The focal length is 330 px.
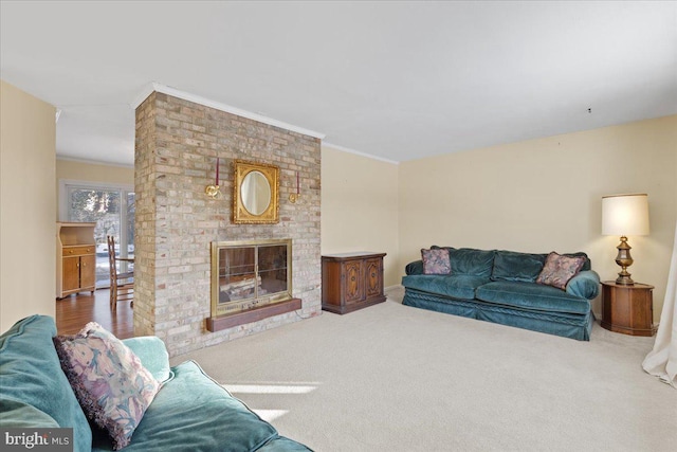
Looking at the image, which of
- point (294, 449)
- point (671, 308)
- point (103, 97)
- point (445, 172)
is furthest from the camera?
point (445, 172)

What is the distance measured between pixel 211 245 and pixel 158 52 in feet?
5.76

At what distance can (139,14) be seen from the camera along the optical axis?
2.01 metres

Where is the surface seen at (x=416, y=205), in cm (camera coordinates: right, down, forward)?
(148, -38, 629)

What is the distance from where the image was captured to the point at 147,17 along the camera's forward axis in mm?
2039

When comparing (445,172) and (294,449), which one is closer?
(294,449)

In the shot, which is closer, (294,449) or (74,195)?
(294,449)

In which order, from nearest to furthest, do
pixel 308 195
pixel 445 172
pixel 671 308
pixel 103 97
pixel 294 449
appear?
pixel 294 449 < pixel 671 308 < pixel 103 97 < pixel 308 195 < pixel 445 172

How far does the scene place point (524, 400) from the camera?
2289 mm

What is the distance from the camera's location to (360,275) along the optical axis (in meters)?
4.89

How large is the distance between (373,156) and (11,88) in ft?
15.4

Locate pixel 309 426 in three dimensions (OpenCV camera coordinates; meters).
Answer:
(-0.18, 1.22, 2.02)

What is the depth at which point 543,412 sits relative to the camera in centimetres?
214

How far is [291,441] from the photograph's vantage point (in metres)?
1.20

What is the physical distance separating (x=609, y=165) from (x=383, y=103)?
3.18m

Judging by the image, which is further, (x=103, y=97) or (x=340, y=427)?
(x=103, y=97)

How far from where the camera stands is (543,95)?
10.7ft

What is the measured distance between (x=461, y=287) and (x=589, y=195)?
6.93 feet

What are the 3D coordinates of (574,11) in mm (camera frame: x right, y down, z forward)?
(1419, -1288, 1981)

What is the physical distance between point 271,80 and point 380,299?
3.55m

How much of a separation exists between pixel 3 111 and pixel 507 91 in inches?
180

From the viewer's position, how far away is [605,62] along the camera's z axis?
8.55 ft

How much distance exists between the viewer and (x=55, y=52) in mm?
2443
